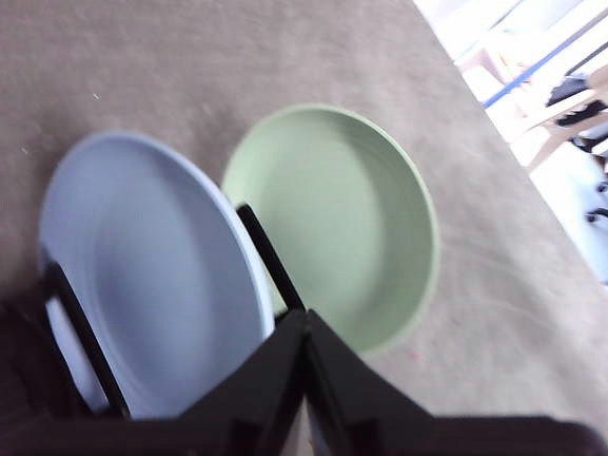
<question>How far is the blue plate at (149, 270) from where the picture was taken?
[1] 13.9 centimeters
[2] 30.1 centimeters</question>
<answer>2</answer>
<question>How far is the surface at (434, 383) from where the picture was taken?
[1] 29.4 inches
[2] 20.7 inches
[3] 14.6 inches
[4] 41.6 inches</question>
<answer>2</answer>
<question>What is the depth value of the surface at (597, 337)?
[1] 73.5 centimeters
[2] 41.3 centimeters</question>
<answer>1</answer>
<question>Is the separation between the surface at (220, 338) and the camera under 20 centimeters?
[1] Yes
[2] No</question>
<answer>2</answer>
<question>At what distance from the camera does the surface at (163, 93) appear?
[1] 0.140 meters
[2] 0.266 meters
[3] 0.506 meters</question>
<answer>3</answer>
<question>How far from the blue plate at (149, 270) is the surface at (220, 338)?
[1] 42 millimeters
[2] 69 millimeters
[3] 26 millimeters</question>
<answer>2</answer>
